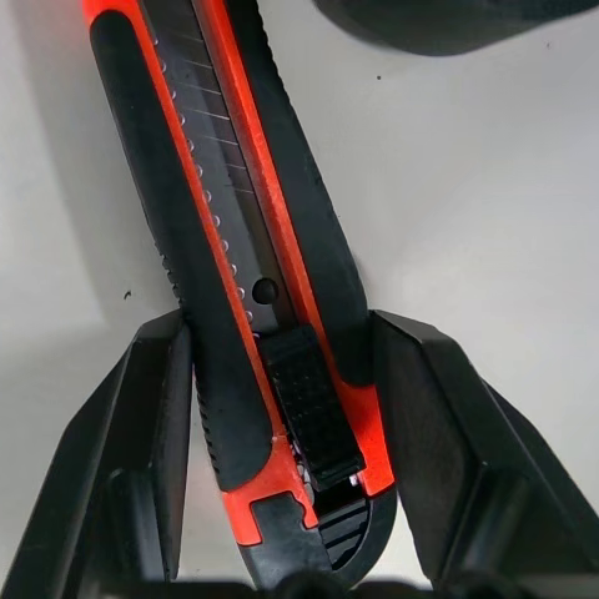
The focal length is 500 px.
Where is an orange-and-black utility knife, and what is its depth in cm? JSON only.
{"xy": [243, 224], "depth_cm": 9.1}
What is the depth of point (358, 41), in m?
0.11
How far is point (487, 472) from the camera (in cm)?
6.2
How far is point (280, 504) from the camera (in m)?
0.10
